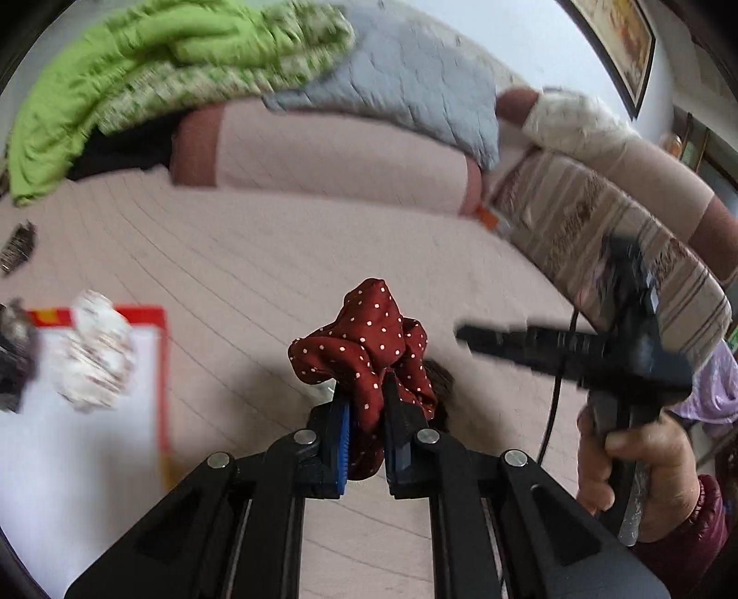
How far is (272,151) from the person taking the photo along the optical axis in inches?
18.82

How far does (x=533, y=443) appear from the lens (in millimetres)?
234

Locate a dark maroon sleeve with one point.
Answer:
[691,543]

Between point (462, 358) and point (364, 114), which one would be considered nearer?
point (462, 358)

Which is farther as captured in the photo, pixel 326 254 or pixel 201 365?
pixel 326 254

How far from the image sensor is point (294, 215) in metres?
0.440

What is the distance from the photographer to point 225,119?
0.408 metres

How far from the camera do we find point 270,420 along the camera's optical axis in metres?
0.187

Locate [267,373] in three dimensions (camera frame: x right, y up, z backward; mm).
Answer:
(-81, -53, -217)

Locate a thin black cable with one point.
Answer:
[556, 397]

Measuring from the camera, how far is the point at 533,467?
0.058 m

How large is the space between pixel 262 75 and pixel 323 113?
0.527ft

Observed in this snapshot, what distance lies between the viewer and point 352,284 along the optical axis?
0.345 m

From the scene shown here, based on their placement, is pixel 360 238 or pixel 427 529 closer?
pixel 427 529

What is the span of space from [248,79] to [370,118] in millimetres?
289

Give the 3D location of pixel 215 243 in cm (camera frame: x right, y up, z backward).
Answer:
(-19.4, 8.4, -32.0)

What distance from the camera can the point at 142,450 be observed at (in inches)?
4.89

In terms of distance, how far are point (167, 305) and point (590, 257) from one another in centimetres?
82.6

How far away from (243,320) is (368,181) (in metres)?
0.476
